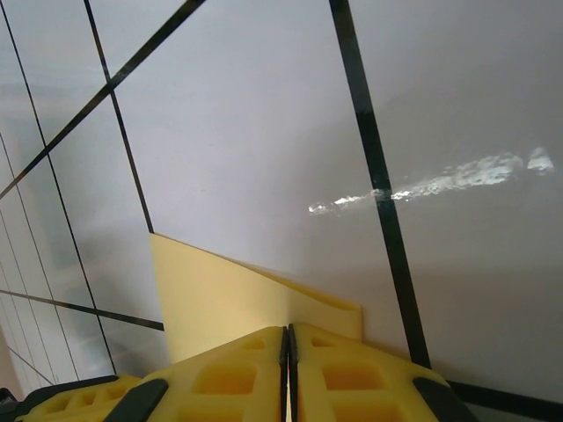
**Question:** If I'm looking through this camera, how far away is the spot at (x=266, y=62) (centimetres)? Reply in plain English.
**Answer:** 8.0 cm from the camera.

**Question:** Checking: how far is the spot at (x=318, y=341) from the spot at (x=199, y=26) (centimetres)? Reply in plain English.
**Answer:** Roughly 8.6 cm.

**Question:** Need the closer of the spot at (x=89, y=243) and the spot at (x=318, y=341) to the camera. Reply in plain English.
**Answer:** Looks like the spot at (x=318, y=341).

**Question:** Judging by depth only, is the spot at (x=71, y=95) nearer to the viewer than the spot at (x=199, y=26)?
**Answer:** no

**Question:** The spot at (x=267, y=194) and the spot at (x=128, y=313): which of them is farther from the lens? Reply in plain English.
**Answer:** The more distant is the spot at (x=128, y=313).

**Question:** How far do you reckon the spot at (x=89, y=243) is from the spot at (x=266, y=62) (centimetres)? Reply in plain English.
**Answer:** Close to 15.8 cm.

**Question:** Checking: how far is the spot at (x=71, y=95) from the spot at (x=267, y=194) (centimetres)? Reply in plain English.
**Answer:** 12.6 cm

